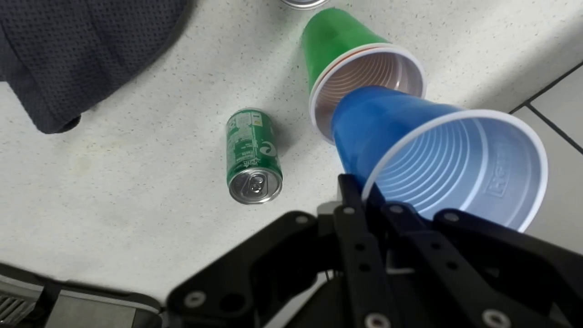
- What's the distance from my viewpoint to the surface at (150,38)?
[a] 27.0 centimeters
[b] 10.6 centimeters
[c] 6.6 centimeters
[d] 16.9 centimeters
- a
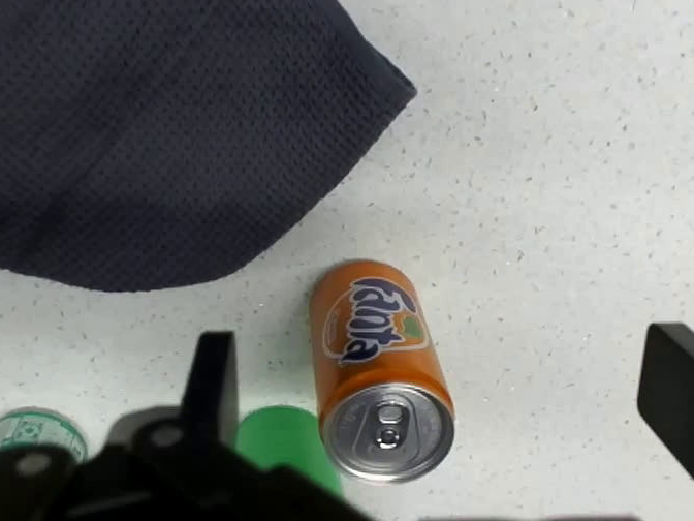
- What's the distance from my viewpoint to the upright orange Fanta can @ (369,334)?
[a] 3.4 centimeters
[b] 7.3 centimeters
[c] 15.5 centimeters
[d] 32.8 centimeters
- d
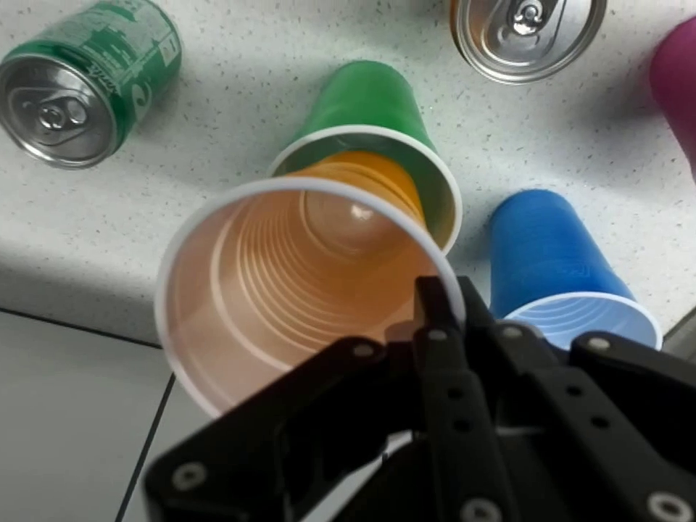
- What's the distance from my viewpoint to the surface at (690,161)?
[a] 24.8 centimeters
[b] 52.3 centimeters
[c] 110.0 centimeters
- a
